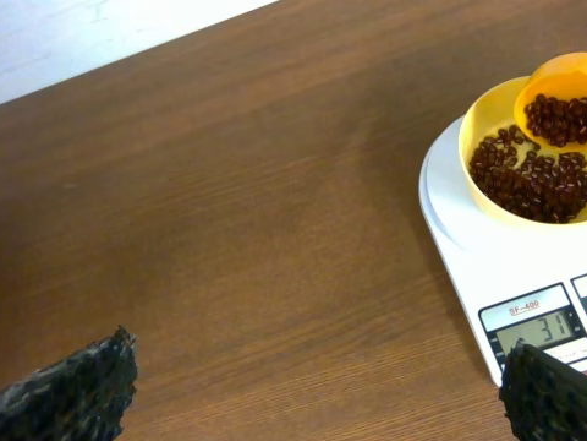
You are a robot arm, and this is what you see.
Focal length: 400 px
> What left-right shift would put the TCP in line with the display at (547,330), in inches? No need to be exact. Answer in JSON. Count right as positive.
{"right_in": 6}
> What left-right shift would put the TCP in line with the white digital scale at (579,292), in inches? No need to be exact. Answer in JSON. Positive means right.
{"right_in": 7}
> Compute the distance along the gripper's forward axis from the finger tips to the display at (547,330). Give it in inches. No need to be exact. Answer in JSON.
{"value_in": 6}
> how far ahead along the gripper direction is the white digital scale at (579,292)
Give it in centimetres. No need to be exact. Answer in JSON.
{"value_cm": 17}
